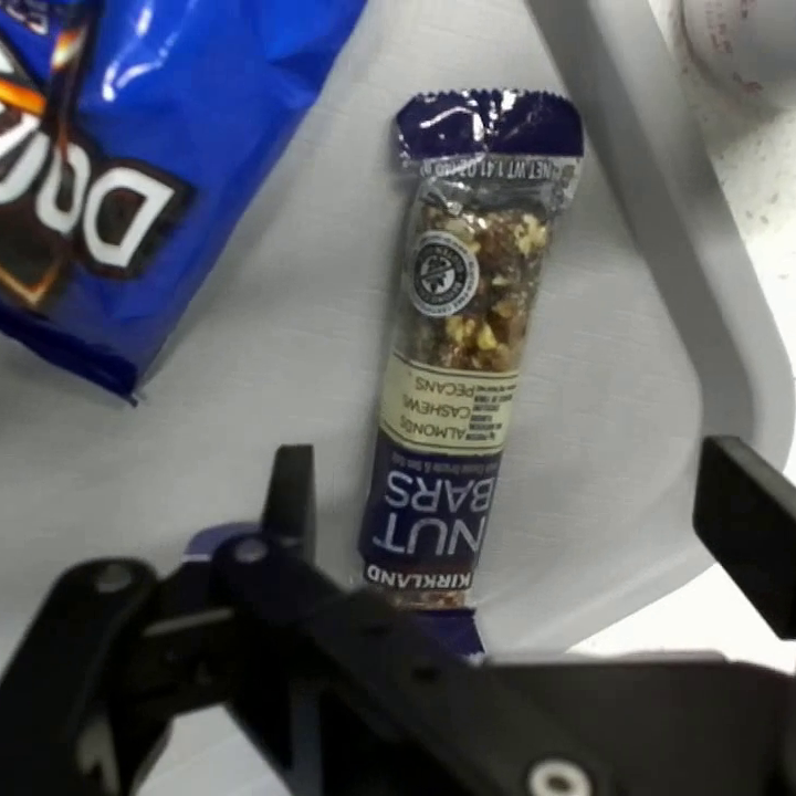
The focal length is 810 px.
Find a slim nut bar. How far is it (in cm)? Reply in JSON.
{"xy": [467, 354], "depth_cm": 20.3}
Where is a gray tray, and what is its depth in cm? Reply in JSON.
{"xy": [594, 442], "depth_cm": 24.0}
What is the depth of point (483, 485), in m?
0.221
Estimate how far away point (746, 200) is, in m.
0.218
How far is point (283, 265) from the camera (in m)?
0.209
